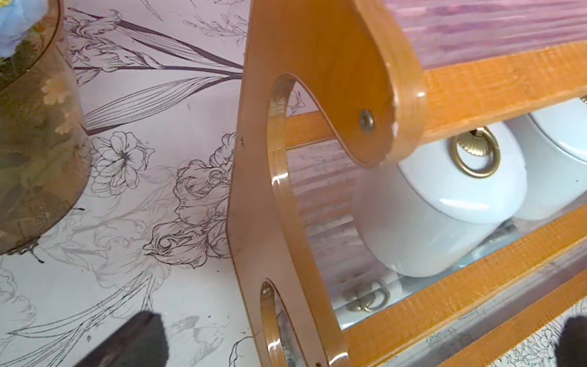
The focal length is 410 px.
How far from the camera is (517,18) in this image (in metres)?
0.154

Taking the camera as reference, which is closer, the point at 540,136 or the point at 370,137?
the point at 370,137

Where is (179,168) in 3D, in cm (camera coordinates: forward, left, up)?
(42.4, 10.7, 1.7)

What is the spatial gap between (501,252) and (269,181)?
159 millimetres

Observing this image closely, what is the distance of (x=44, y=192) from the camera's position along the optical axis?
13.78 inches

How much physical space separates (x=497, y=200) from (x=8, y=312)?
352 millimetres

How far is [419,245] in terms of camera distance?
20.6cm

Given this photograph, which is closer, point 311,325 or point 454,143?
point 454,143

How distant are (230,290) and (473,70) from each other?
30.3cm

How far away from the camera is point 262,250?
27.3 centimetres

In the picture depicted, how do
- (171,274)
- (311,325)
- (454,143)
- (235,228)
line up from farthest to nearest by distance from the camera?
(171,274), (235,228), (311,325), (454,143)

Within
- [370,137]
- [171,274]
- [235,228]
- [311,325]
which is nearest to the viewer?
[370,137]

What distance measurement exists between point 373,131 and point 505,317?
373 millimetres

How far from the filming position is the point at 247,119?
0.238 metres

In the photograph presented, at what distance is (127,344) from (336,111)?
7.7 cm

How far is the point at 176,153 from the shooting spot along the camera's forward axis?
17.02 inches

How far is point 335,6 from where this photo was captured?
0.375 ft

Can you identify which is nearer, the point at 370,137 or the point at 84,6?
the point at 370,137

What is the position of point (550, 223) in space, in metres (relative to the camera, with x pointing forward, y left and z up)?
(0.276, -0.186, -0.028)

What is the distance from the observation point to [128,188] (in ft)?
1.340

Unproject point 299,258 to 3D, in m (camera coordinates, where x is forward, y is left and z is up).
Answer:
(0.214, -0.005, -0.033)

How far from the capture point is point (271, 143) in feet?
0.702

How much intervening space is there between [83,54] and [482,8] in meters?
0.440
